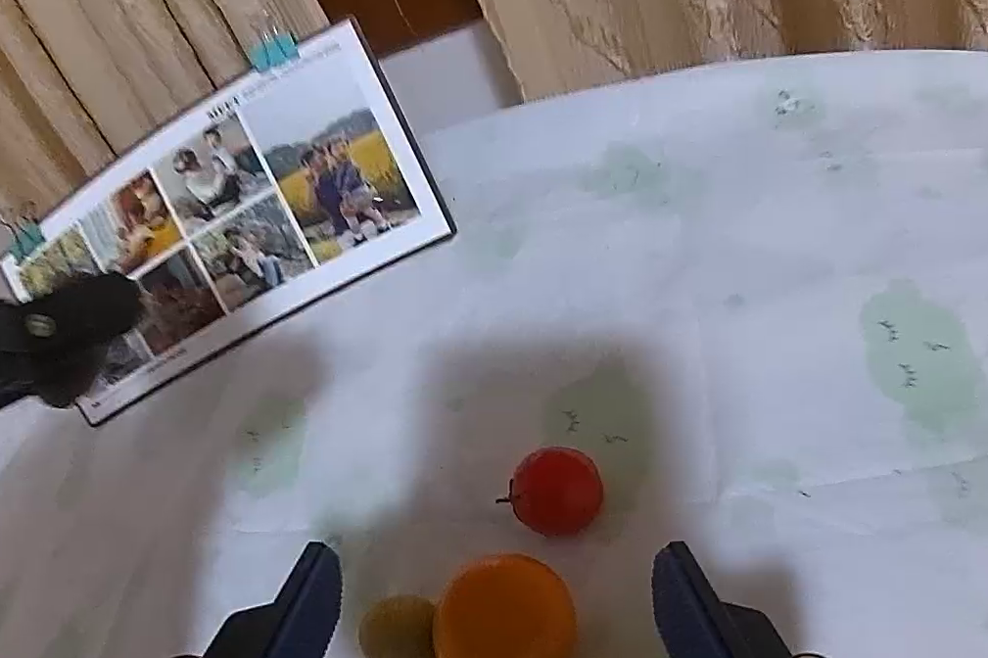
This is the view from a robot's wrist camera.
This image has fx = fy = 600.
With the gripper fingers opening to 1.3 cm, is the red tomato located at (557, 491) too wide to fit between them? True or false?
true
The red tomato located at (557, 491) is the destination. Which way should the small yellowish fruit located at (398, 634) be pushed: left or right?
right
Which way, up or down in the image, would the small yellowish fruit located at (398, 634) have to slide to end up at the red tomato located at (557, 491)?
up
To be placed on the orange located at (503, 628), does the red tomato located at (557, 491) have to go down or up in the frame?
down
